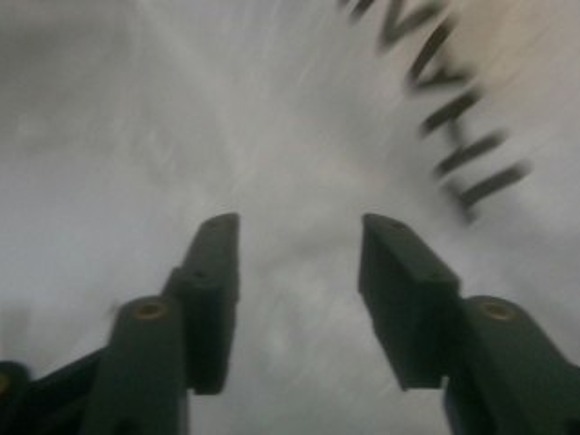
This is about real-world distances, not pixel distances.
[request] how far apart the spot at (127, 194) and the spot at (294, 171)
[reply] Roughly 8.2 centimeters in a straight line.
[request] Depth estimate for the spot at (127, 194), please.
[reply] Somewhere near 18.9 centimeters.
[request] Please report the distance between the lens and the spot at (294, 171).
[reply] The spot at (294, 171) sits about 19.1 centimeters away.
